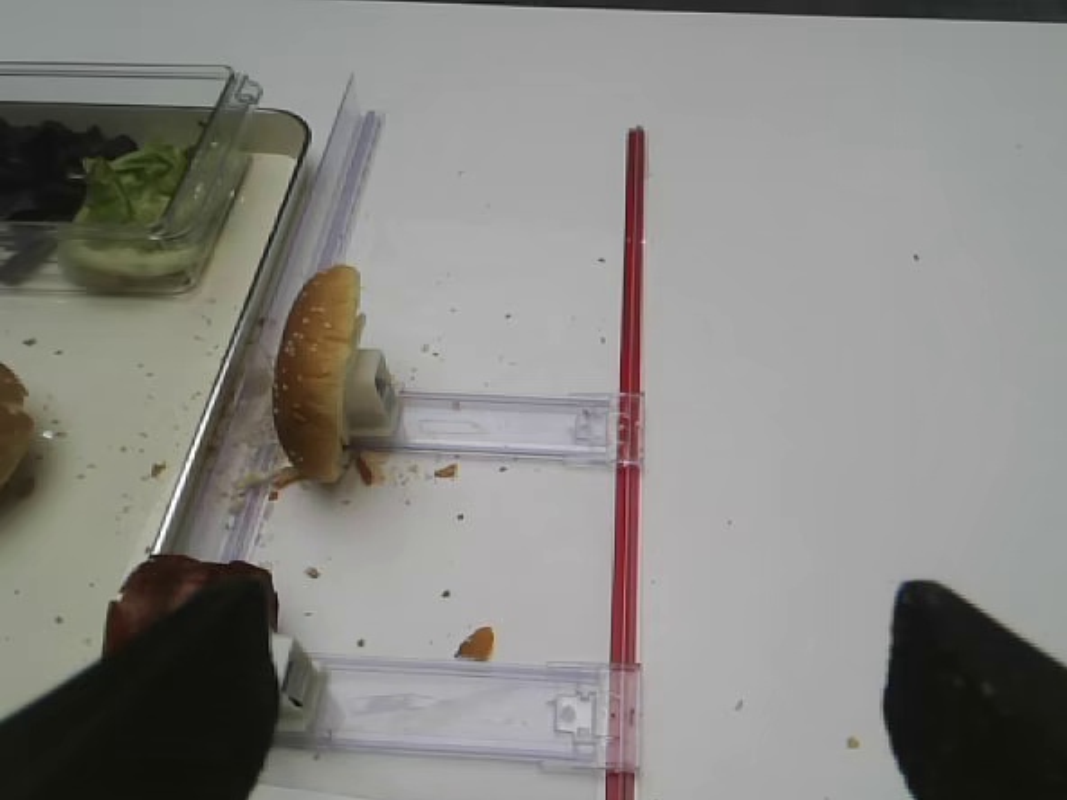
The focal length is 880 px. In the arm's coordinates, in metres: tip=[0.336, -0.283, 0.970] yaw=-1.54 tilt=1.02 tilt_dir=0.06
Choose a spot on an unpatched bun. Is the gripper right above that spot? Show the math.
Unpatched bun: at (18, 426)
Spot straight below the gripper: below the picture
Error right in the picture ≈ -0.239 m
Error up in the picture ≈ 0.165 m
Picture right, in the arm's axes = (cos(yaw), sin(yaw)) = (cos(-1.54), sin(-1.54)) = (0.031, -1.000)
Picture up, in the arm's axes = (-sin(yaw), cos(yaw)) = (1.000, 0.031)
Move = error right × picture right + error up × picture up = -0.239 × (0.031, -1.000) + 0.165 × (1.000, 0.031) = (0.158, 0.244) m
New position = tip + move = (0.336, -0.283) + (0.158, 0.244) = (0.494, -0.039) m
Length of the move = √(0.158² + 0.244²) = 0.291 m
Lined up (within 0.02 m)? 0.291 ≥ 0.02, so no
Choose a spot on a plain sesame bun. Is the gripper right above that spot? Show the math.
Plain sesame bun: at (321, 327)
Spot straight below the gripper: below the picture
Error right in the picture ≈ -0.106 m
Error up in the picture ≈ 0.183 m
Picture right, in the arm's axes = (cos(yaw), sin(yaw)) = (cos(-1.54), sin(-1.54)) = (0.031, -1.000)
Picture up, in the arm's axes = (-sin(yaw), cos(yaw)) = (1.000, 0.031)
Move = error right × picture right + error up × picture up = -0.106 × (0.031, -1.000) + 0.183 × (1.000, 0.031) = (0.180, 0.112) m
New position = tip + move = (0.336, -0.283) + (0.180, 0.112) = (0.516, -0.171) m
Length of the move = √(0.180² + 0.112²) = 0.212 m
Lined up (within 0.02 m)? 0.212 ≥ 0.02, so no
